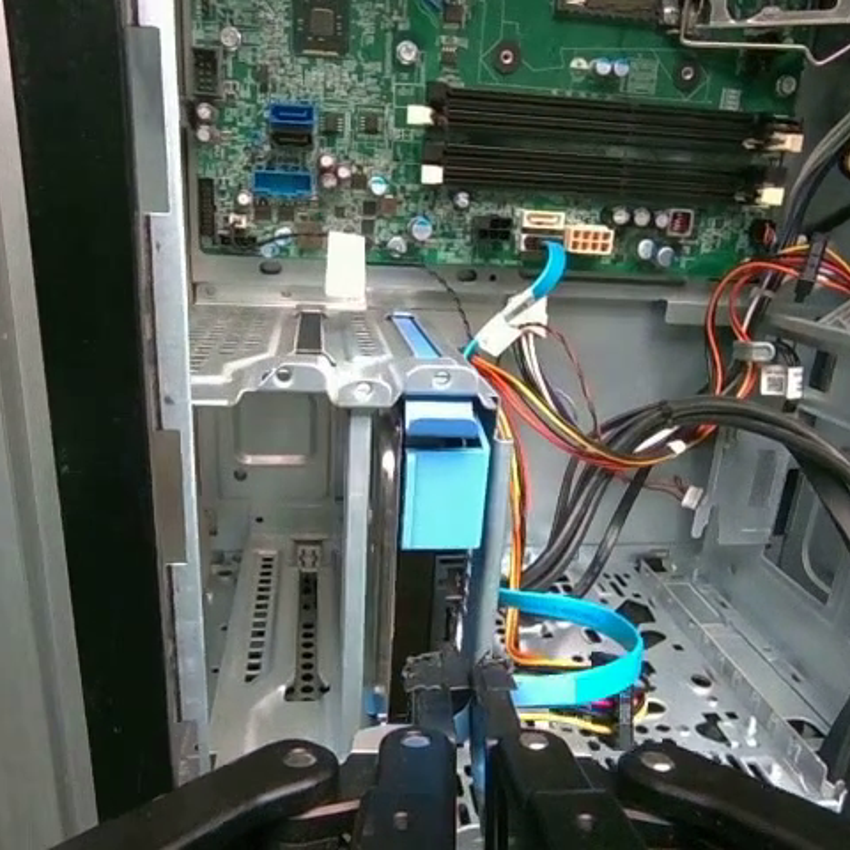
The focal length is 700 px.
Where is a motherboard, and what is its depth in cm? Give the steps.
Location: (455, 131)
Edges: (191, 118), (800, 145)
Size in pixels = sqrt((800 - 191)**2 + (145 - 118)**2) = 610 px
True size ~ 23.9 cm
Distance = focal length * true size / size in pixels = 700 * 23.9 / 610 = 27.4 cm
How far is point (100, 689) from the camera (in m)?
0.16
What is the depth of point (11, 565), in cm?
33.3
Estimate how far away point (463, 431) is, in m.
0.16
